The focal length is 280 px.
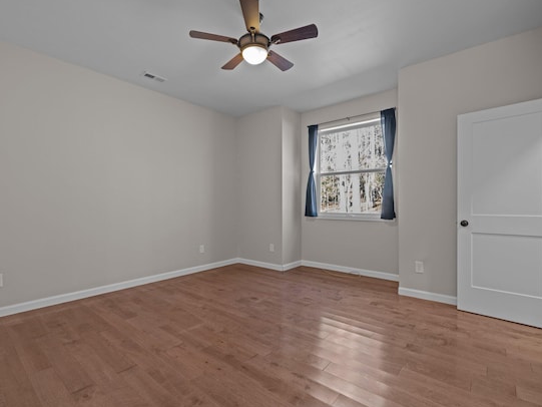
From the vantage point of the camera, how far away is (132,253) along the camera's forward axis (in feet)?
12.9

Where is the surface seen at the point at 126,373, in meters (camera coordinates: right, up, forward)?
(-0.97, -1.15, 1.89)

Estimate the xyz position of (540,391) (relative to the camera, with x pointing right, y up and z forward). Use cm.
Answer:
(163, -114, 168)

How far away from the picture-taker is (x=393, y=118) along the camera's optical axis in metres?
4.08

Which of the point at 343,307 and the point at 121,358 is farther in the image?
the point at 343,307

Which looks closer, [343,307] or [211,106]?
[343,307]

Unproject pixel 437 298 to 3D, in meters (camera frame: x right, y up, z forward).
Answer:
(1.90, -1.08, 3.20)

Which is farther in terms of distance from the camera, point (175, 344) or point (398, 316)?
point (398, 316)

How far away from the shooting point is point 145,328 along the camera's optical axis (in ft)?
8.48

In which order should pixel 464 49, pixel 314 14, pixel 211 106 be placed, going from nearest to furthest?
pixel 314 14
pixel 464 49
pixel 211 106

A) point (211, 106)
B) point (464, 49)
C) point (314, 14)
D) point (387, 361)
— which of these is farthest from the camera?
point (211, 106)

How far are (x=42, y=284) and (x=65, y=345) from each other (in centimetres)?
122

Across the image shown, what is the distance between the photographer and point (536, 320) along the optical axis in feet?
8.32

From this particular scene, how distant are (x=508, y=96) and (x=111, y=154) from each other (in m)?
4.57

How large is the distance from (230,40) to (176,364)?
2.55 metres

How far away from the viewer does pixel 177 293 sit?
3598mm

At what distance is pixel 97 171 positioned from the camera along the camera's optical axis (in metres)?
3.60

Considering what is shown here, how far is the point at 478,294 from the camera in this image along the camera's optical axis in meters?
2.84

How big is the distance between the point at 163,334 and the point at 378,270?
10.2 ft

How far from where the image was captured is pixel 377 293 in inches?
139

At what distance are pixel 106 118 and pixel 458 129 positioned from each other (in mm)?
4176

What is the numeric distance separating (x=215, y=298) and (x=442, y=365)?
2.35 metres

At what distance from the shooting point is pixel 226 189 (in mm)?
5295
